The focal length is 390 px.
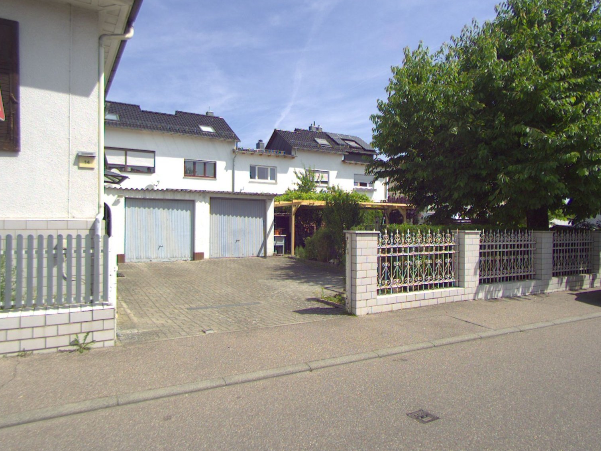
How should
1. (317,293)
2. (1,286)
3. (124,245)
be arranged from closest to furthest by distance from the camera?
(1,286)
(317,293)
(124,245)

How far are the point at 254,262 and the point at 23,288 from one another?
8920 millimetres

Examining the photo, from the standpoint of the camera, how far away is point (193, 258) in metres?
14.4

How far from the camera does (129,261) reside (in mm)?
13064

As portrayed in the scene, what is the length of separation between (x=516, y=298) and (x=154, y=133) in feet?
79.9

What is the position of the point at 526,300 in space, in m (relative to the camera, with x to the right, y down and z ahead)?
(4.68, 1.50, 8.52)

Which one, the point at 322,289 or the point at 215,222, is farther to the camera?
the point at 215,222

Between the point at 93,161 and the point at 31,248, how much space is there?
56.3 inches

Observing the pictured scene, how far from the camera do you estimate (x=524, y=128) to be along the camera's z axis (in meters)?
8.91

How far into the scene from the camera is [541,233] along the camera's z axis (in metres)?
10.1

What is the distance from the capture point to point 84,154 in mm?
5433

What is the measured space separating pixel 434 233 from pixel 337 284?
2.58m

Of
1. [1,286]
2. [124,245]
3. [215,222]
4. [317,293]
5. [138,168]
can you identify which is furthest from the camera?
[138,168]

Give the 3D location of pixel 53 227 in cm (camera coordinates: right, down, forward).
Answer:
(-341, 3, 520)

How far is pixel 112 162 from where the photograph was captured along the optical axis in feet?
82.8

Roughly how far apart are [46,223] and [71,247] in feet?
1.47

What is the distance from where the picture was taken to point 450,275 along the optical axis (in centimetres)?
843

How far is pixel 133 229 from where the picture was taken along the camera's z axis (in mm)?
13355

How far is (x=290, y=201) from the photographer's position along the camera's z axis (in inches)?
614

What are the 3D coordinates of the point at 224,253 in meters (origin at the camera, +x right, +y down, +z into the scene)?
(-3.00, 1.04, 15.22)

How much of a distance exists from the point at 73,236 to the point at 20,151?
5.35ft

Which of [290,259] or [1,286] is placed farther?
[290,259]

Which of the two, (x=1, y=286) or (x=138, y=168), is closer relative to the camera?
(x=1, y=286)
